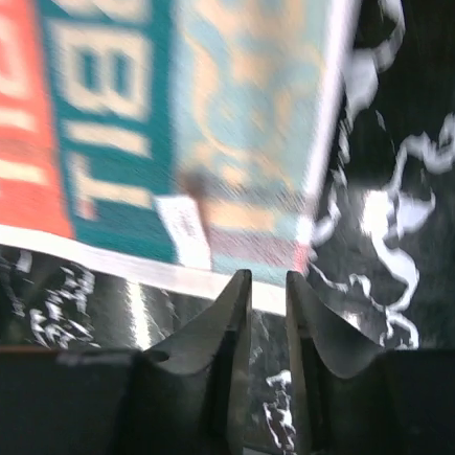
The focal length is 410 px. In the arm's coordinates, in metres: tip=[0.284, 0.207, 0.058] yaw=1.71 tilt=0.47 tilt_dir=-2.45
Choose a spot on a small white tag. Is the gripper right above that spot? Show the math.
Small white tag: at (177, 209)
Spot straight below the gripper: (298, 219)
Gap right in the image ≈ -0.063 m
Gap up in the image ≈ -0.001 m
Image right, in the arm's axes = (cos(yaw), sin(yaw)) = (cos(1.71), sin(1.71)) = (-0.139, 0.990)
Image up, in the arm's axes = (-sin(yaw), cos(yaw)) = (-0.990, -0.139)
Move = gap right × image right + gap up × image up = -0.063 × (-0.139, 0.990) + (-0.001) × (-0.990, -0.139) = (0.010, -0.062) m
Target = tip + move = (0.284, 0.207) + (0.010, -0.062) = (0.294, 0.145) m
Distance to move = √(0.010² + (-0.062)²) = 0.063 m
Lined up (within 0.02 m)? 0.063 ≥ 0.02, so no
